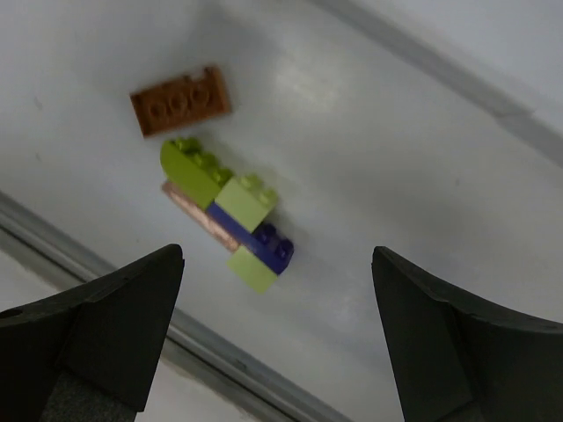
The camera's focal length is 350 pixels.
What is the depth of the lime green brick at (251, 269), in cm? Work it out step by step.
Real size ~ 3.1 cm
Edges: (233, 253), (269, 285)
Apparent size = sqrt((269 - 233)**2 + (285 - 253)**2) = 48 px
Distance from the camera = focal length * real size / apparent size = 350 * 3.1 / 48 = 22.6 cm
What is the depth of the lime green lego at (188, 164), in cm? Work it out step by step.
Real size ~ 4.6 cm
Edges: (164, 143), (219, 192)
Apparent size = sqrt((219 - 164)**2 + (192 - 143)**2) = 74 px
Distance from the camera = focal length * real size / apparent size = 350 * 4.6 / 74 = 21.8 cm
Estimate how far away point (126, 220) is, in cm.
26.7
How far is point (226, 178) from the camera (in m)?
0.23
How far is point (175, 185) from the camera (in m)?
0.22
